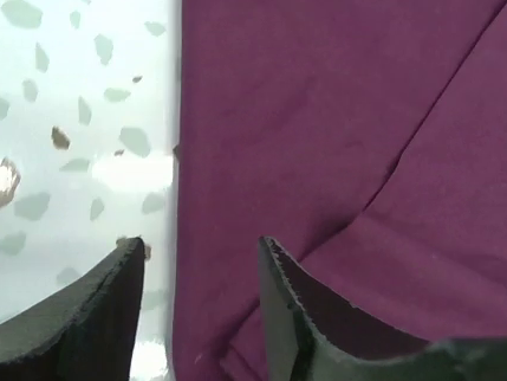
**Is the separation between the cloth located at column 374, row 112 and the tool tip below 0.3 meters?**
Yes

